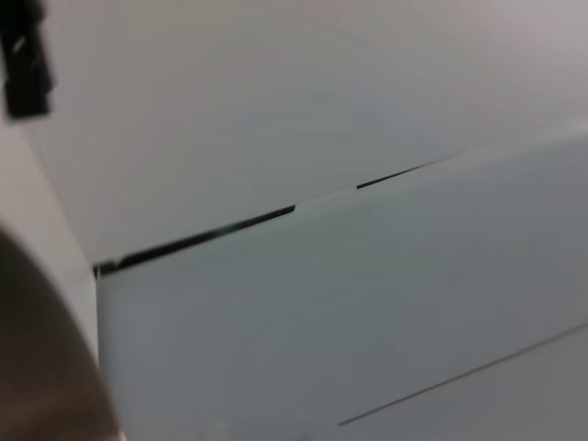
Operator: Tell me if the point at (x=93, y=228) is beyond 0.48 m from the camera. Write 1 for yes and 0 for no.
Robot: 1
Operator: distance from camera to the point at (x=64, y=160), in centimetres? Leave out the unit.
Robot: 77.7
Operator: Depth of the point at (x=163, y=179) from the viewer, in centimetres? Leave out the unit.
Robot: 83.1
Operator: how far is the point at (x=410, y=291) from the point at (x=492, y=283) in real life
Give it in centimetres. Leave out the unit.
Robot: 10.0
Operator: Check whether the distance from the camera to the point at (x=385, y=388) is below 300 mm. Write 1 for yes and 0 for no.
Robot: 0
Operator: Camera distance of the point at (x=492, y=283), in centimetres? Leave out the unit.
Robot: 69.0
